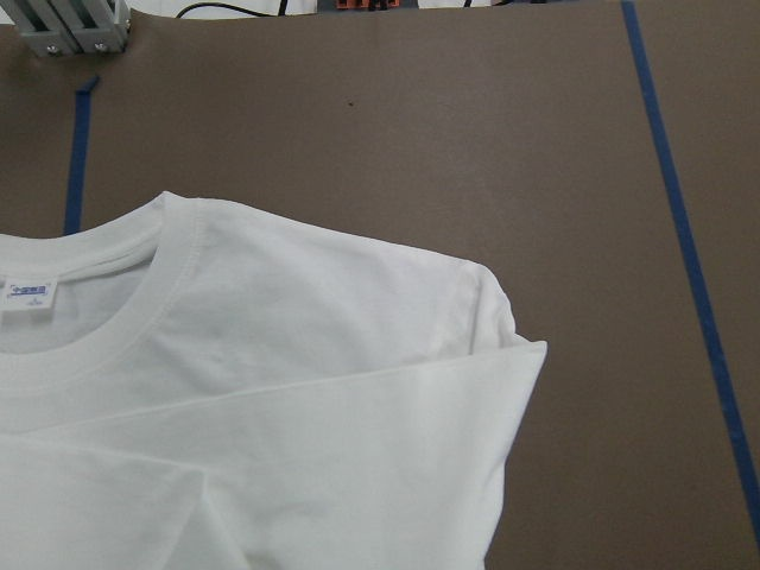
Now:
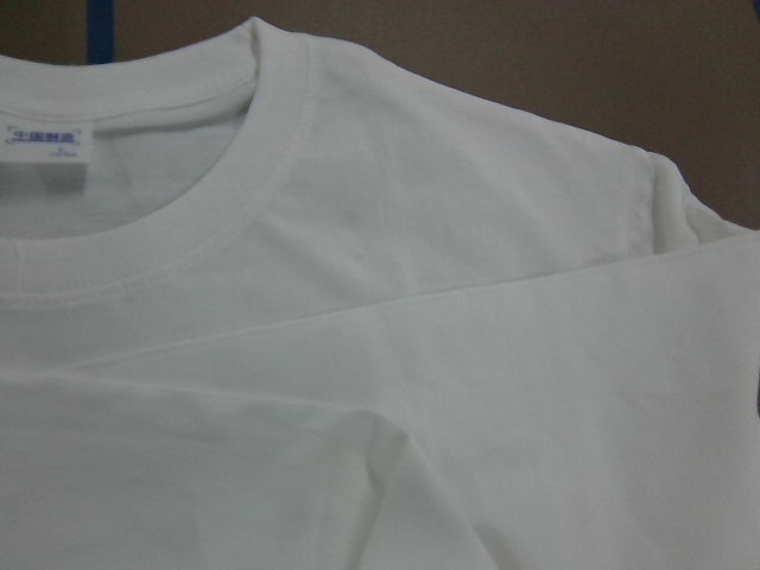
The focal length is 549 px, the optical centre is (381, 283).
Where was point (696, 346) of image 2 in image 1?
[452, 438]
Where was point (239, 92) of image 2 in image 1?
[151, 246]
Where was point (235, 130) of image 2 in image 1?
[144, 274]
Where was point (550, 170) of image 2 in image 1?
[380, 286]
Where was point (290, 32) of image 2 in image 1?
[187, 198]
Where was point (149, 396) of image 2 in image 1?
[70, 453]
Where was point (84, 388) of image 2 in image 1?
[36, 447]
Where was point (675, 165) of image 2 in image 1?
[494, 277]
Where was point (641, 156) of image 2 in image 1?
[466, 269]
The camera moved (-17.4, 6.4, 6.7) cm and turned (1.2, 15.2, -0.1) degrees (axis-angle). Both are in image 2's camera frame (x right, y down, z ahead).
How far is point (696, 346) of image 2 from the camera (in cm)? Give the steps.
In image 1: (452, 438)
Lens distortion: small
Without the rotation = (452, 438) rotated by (-1.2, -15.2, 0.1) degrees = (305, 451)
Parallax in x = 305 - 696 = -391 px
Pixels from centre = 305 - 381 = -76 px
Depth = (focal length * move right - pixels from centre * move ahead) / parallax = (549 * (-17.4) - (-76) * 6.7) / (-391) = (-9552.6 - (-509.2)) / (-391) = -9043.4 / (-391) = 23.1 cm
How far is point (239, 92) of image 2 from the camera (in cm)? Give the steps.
In image 1: (151, 246)
Lens distortion: small
Without the rotation = (151, 246) rotated by (-1.2, -15.2, 0.1) degrees = (-46, 252)
Parallax in x = -46 - 239 = -285 px
Pixels from centre = -46 - 381 = -427 px
Depth = (focal length * move right - pixels from centre * move ahead) / parallax = (549 * (-17.4) - (-427) * 6.7) / (-285) = (-9552.6 - (-2860.9)) / (-285) = -6691.7 / (-285) = 23.5 cm
